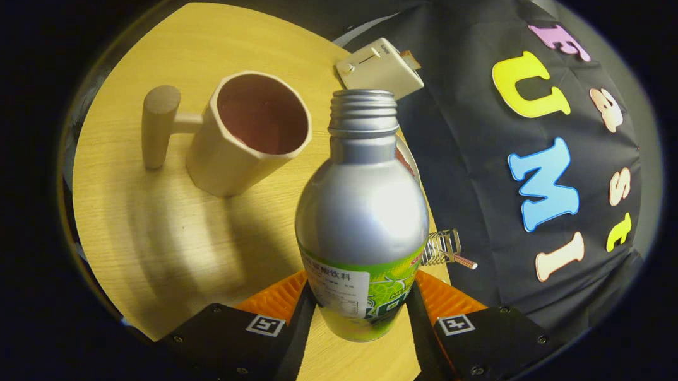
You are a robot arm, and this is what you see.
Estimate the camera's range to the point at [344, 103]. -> Around 7.4 cm
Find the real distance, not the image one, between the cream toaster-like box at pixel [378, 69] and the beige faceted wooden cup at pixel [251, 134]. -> Around 35.2 cm
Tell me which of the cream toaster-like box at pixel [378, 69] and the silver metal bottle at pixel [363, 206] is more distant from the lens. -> The cream toaster-like box
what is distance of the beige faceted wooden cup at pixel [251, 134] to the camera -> Around 21.4 cm
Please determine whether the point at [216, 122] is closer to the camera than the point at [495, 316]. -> Nope
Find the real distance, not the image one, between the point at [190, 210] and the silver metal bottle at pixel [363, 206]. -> Around 19.6 cm
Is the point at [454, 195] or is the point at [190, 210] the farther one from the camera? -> The point at [454, 195]
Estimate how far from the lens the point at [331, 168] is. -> Around 8.5 cm
